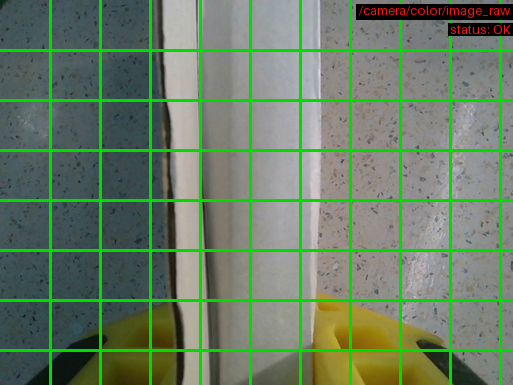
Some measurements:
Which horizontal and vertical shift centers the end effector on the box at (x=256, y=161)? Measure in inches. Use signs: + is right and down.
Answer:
0.0, -2.0
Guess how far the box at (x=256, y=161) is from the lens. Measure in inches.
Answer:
2.4
